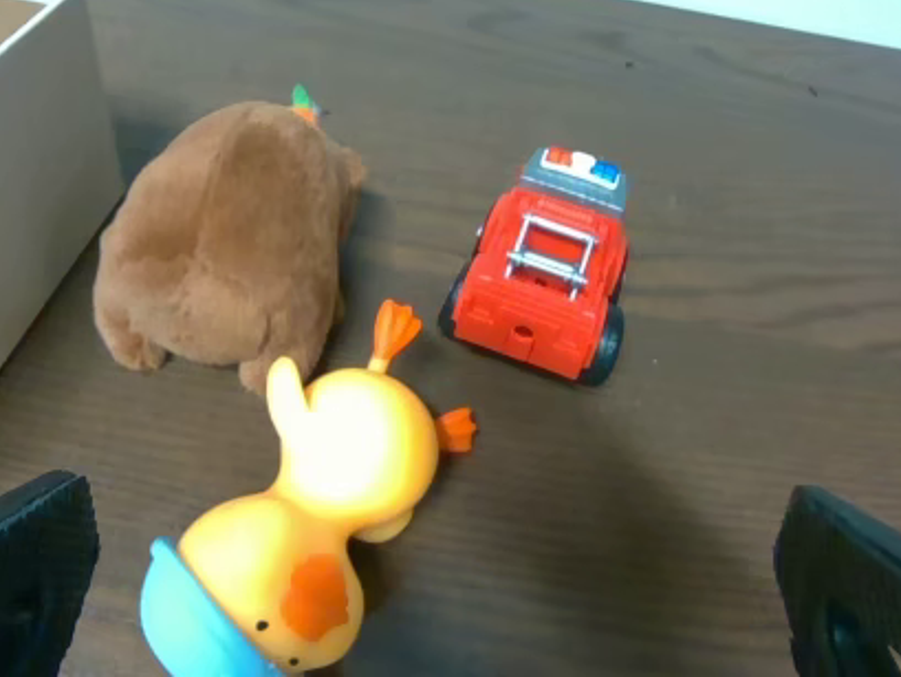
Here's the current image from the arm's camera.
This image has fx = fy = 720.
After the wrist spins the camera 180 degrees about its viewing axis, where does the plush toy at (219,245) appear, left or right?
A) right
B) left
A

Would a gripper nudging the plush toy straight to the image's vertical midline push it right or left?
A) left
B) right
B

